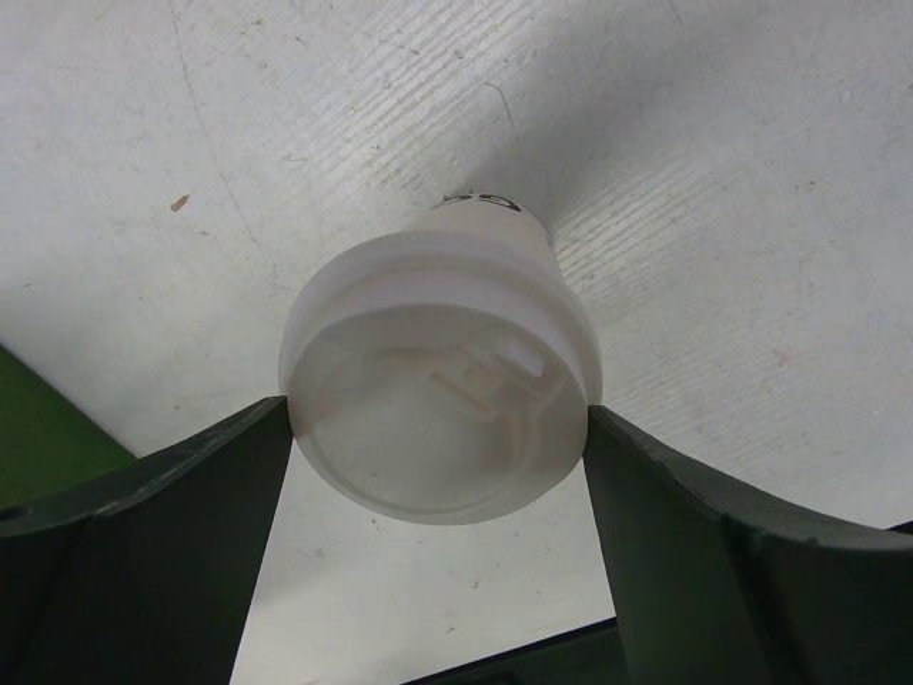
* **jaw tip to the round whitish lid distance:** 2 cm
